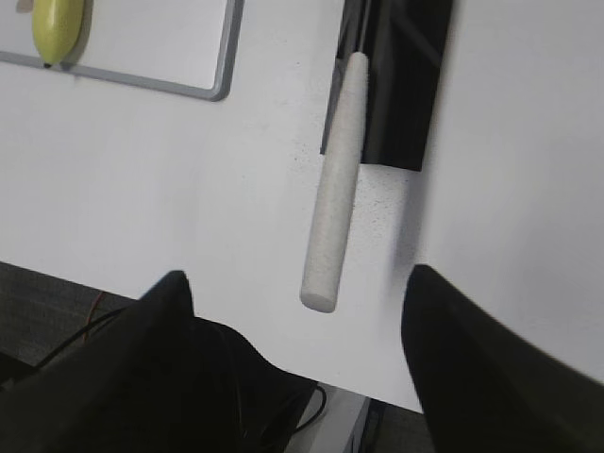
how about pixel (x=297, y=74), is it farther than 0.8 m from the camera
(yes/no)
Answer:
No
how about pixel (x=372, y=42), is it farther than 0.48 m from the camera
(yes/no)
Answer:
No
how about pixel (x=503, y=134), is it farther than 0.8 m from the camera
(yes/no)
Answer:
No
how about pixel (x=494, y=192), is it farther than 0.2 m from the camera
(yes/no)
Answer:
Yes
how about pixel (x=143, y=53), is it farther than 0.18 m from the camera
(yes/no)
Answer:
Yes
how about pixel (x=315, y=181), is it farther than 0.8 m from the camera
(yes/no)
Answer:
No
